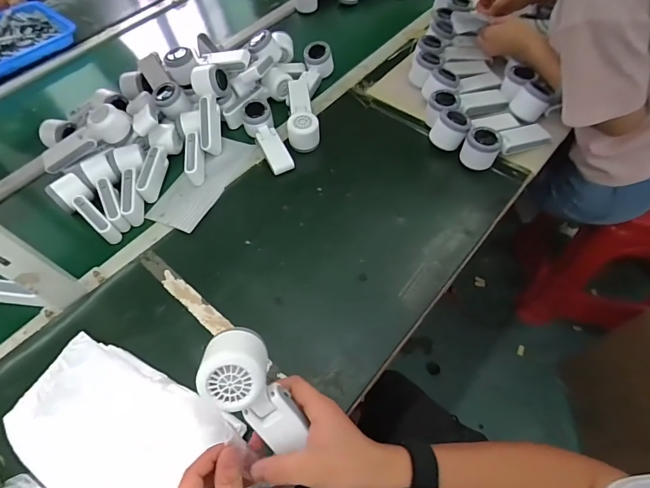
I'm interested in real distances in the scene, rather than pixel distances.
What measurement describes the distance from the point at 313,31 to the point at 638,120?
788mm

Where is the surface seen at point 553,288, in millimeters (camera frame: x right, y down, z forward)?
(666, 130, 1087)

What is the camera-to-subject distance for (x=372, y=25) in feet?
3.447

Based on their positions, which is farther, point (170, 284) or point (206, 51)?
point (206, 51)

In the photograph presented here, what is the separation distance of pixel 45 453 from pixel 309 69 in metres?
0.772

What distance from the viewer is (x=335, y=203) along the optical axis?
657 millimetres

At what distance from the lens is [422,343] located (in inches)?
49.66

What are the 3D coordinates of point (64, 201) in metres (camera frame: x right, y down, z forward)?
(-0.443, -0.073, 0.634)

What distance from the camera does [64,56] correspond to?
99.7cm

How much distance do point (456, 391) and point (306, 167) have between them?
928 millimetres

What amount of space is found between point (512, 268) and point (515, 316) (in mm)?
160

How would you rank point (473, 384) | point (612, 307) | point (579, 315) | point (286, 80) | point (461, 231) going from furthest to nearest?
point (473, 384), point (579, 315), point (612, 307), point (286, 80), point (461, 231)

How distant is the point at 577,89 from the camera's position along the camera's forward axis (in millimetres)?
594

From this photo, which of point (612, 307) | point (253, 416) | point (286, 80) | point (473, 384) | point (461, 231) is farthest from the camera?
point (473, 384)

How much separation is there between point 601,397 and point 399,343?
2.152 feet

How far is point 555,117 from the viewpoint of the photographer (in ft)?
2.188

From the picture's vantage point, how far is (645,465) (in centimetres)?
75.6

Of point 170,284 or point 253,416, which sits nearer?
point 253,416

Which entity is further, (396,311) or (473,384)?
(473,384)

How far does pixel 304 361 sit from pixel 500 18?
29.71 inches

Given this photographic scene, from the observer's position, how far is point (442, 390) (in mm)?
1197

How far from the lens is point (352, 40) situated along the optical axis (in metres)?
1.070

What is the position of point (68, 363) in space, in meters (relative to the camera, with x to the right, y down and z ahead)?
(-0.329, 0.153, 0.478)
